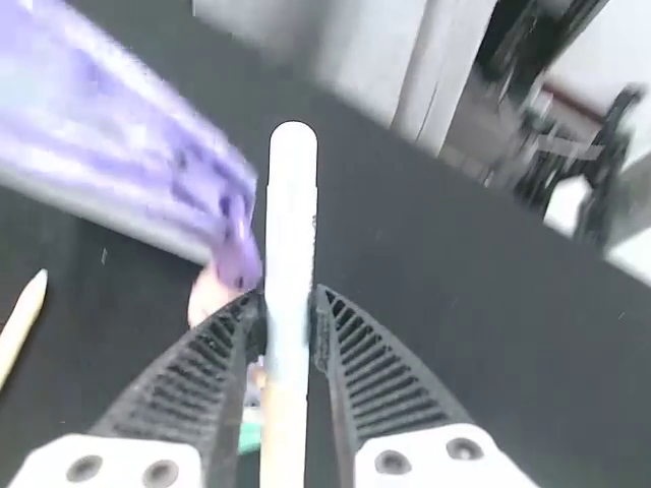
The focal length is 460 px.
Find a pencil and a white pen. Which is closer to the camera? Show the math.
Pencil: pixel (23, 315), depth ~ 25.1 cm
White pen: pixel (292, 147), depth ~ 12.6 cm
Comparison: 12.6 < 25.1
Answer: white pen
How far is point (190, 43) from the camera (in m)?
0.357
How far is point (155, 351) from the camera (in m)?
0.263
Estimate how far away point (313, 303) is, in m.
0.134
